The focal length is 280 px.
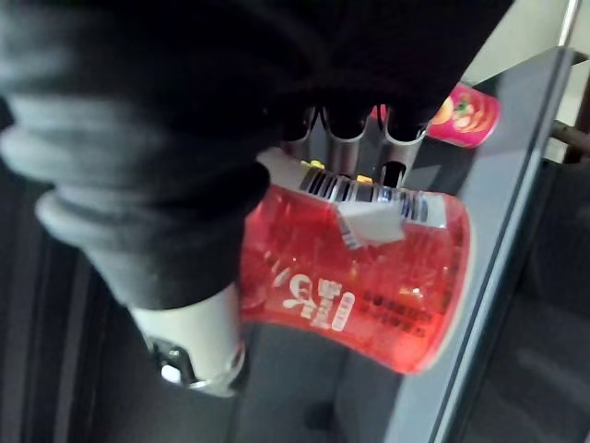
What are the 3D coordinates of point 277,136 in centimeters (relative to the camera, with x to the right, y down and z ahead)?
(-0.2, -2.1, 6.1)

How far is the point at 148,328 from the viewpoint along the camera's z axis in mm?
68

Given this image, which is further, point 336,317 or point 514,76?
point 514,76

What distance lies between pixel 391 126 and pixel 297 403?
64.1cm

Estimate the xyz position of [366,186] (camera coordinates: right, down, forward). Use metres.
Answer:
(0.028, -0.016, 0.099)

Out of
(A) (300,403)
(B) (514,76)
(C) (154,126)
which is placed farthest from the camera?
(A) (300,403)

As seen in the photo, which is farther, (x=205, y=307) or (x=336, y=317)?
(x=336, y=317)

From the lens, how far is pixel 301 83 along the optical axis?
0.207 feet

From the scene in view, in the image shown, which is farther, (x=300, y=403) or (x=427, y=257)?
(x=300, y=403)

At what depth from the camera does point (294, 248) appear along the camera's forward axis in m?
0.09

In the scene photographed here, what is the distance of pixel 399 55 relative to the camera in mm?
65

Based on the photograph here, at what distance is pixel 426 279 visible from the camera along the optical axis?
0.285 feet

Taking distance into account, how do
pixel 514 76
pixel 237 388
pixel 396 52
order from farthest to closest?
pixel 514 76, pixel 237 388, pixel 396 52

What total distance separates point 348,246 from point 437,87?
0.177ft

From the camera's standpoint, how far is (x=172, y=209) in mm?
52

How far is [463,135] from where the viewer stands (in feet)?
1.31

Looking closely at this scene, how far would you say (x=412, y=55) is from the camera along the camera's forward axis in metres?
0.07

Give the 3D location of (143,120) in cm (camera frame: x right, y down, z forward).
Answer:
(-2.2, -1.7, 4.2)

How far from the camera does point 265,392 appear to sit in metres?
0.58

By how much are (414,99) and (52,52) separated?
9.0 centimetres

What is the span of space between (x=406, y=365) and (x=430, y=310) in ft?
0.07
